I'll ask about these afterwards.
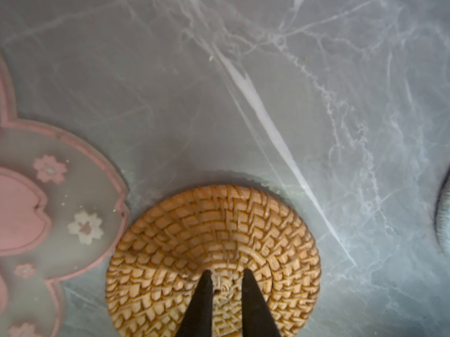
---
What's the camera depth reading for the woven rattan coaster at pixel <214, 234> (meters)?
0.098 meters
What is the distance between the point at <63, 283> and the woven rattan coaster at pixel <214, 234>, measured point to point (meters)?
0.073 meters
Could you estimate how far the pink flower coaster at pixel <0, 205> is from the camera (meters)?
0.084 meters
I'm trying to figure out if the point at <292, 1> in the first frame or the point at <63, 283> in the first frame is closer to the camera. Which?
the point at <292, 1> in the first frame
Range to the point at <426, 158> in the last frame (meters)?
0.111 meters
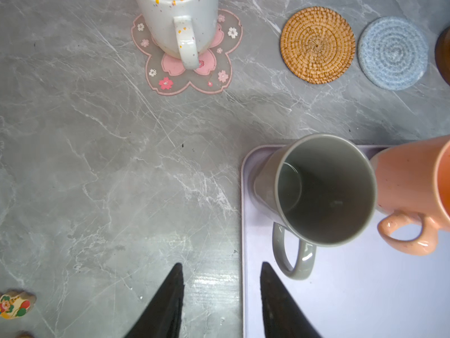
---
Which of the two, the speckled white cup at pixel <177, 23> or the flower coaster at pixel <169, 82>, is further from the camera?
the flower coaster
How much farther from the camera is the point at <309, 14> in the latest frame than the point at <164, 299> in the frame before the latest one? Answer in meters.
0.171 meters
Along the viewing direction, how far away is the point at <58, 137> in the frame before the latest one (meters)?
0.080 meters
